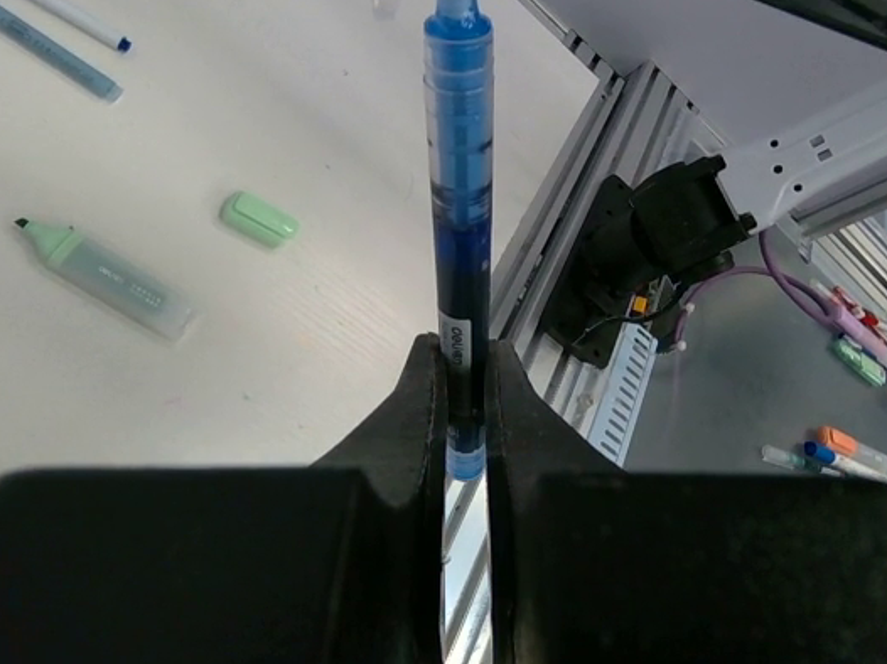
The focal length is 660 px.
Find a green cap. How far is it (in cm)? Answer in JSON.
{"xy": [250, 214], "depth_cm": 41.1}
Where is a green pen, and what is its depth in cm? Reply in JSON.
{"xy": [66, 251], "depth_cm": 35.2}
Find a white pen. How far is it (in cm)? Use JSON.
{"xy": [85, 21], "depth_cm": 40.7}
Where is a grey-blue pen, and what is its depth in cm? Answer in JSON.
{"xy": [26, 36], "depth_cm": 38.2}
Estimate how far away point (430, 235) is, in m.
0.505
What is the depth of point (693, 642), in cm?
3.2
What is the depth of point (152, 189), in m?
0.398
